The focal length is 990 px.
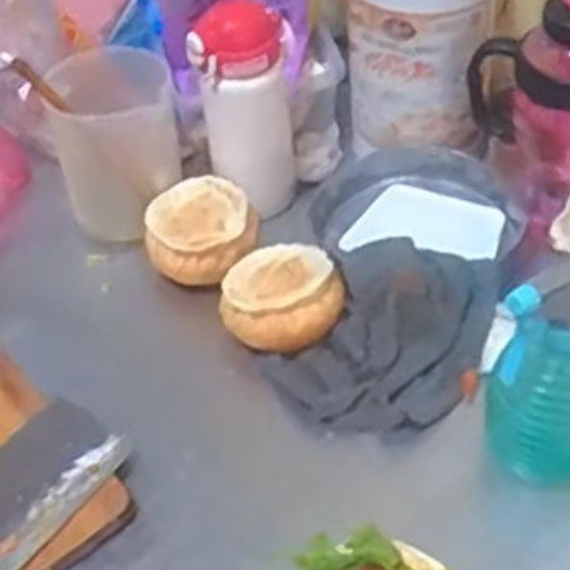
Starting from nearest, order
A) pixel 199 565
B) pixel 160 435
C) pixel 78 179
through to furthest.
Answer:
pixel 199 565 → pixel 160 435 → pixel 78 179

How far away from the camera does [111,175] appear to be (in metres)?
0.833

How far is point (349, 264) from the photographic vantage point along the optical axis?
2.575ft

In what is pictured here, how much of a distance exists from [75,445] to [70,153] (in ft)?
0.815

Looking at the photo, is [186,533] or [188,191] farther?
[188,191]

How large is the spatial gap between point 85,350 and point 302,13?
1.248 ft

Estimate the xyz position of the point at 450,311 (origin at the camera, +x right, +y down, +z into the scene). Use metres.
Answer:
(0.123, 0.019, 0.746)

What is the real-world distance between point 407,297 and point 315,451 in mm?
134

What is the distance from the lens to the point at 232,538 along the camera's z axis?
2.207 feet

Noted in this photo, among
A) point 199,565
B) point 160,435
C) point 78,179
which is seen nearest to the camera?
point 199,565

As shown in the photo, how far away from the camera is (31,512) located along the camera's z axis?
0.670m

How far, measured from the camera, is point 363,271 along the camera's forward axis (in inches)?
30.57

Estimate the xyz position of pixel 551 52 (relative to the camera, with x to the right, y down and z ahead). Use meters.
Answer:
(0.201, -0.175, 0.740)

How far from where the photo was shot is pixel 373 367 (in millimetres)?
745

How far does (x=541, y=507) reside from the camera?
67.2cm

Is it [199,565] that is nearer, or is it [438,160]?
[199,565]

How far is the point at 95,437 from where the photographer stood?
27.51 inches

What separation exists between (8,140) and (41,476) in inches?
14.21

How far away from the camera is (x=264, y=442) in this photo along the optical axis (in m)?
0.726

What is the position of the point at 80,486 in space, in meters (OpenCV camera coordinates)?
(-0.139, 0.135, 0.683)

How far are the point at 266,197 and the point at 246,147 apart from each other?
5.3cm

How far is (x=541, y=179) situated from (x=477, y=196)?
68 mm

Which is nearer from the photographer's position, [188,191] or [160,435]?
[160,435]
